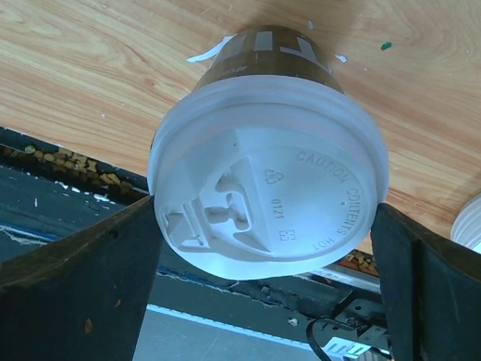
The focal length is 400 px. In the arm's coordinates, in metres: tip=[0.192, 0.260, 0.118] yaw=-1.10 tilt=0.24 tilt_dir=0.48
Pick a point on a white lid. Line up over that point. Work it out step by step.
White lid: at (267, 172)
Where the gripper would land: (265, 205)
Gap right in the picture ≈ 0.002 m
Gap up in the picture ≈ 0.027 m
Picture right, in the arm's axes = (cos(yaw), sin(yaw)) = (cos(-1.10), sin(-1.10)) = (0.454, -0.891)
Picture up, in the arm's axes = (-sin(yaw), cos(yaw)) = (0.891, 0.454)
Move = gap right · picture right + gap up · picture up = 0.002 · (0.454, -0.891) + 0.027 · (0.891, 0.454) = (0.025, 0.010) m
New position = tip + move = (0.192, 0.260) + (0.025, 0.010) = (0.217, 0.270) m
Length of the move = √(0.025² + 0.010²) = 0.027 m
Already lined up (within 0.02 m)? 0.027 ≥ 0.02, so no
